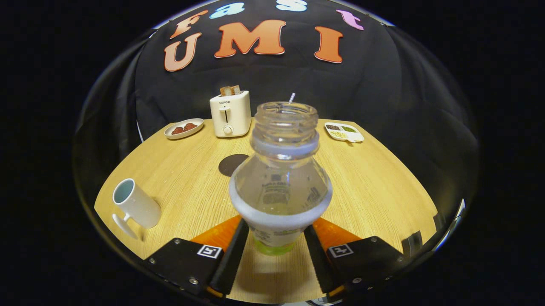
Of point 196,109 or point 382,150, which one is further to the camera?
point 196,109

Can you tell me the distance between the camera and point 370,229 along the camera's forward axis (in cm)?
18.1

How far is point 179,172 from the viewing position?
298 mm

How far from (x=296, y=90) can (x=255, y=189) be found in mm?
670

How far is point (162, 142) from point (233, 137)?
1.077ft

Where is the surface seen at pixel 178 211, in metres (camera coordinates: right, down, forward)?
(-0.192, 0.119, 0.204)

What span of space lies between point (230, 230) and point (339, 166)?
1.055 ft

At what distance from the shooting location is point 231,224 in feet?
0.377

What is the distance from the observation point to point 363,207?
0.228m

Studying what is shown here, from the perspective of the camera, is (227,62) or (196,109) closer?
(227,62)

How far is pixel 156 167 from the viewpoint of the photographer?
30.8cm

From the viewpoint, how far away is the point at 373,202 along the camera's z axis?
23.6cm

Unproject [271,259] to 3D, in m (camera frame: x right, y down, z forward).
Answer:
(-0.007, 0.169, 0.151)

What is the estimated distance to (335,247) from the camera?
6.8cm

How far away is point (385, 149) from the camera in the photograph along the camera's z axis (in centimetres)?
43.6

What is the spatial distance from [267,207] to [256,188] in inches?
0.58

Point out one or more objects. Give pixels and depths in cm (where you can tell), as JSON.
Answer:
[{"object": "cream toaster", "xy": [230, 114], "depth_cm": 39.9}, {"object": "divided dish", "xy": [344, 131], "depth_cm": 49.9}, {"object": "round wooden table", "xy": [374, 187], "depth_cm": 27.3}, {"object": "dark round coaster", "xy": [232, 163], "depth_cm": 33.8}, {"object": "bottle", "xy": [281, 187], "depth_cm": 8.0}, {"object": "white cup", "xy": [136, 207]}]

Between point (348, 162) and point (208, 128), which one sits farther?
point (208, 128)
